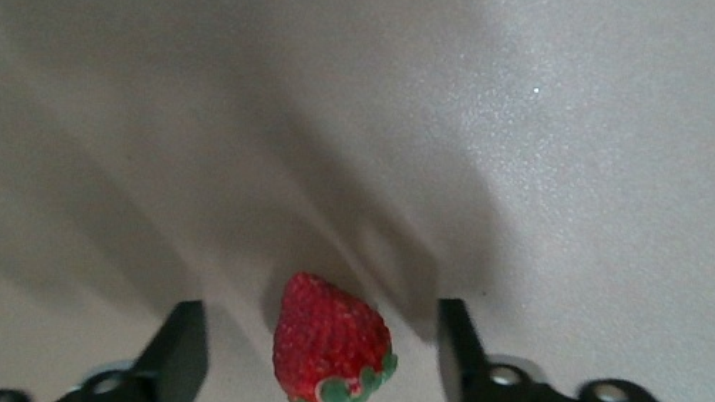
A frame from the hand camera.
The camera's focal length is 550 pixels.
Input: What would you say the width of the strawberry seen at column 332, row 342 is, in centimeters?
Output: 3.3 centimeters.
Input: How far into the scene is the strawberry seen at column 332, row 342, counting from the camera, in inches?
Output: 5.3 inches.
